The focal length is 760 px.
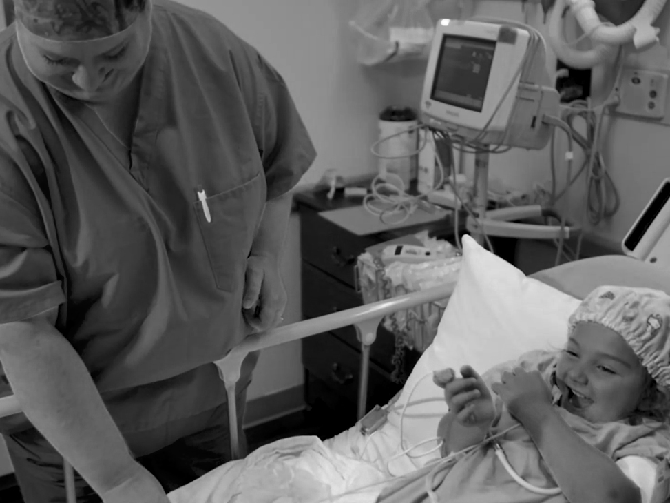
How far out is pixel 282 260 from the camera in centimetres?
249

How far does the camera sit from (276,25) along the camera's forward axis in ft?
7.93

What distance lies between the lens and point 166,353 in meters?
1.07

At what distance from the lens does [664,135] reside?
1.88 m

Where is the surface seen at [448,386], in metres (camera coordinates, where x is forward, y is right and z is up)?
(1.12, 0.17, -0.20)

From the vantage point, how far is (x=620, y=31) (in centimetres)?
179

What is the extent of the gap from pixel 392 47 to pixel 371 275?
84 cm

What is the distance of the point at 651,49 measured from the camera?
1.88 m

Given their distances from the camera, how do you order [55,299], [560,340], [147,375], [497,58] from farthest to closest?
[497,58], [560,340], [147,375], [55,299]

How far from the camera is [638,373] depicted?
1.14m

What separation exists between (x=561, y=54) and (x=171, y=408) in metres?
1.38

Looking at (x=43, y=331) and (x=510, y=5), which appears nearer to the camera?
(x=43, y=331)

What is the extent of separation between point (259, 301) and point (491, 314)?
1.50ft

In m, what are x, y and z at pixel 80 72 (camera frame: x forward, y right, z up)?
(0.85, -0.29, 0.20)

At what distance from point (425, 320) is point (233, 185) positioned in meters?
0.87

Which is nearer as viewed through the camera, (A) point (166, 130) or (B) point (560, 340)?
(A) point (166, 130)

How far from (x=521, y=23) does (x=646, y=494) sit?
1.34 metres

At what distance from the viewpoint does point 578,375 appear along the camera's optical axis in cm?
116

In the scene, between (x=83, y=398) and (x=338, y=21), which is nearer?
(x=83, y=398)

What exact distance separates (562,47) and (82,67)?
57.5 inches

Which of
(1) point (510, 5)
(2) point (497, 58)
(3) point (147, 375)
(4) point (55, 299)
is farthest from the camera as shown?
(1) point (510, 5)

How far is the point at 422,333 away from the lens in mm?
1859

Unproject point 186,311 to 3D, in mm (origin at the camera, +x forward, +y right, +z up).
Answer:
(1075, -212, -86)
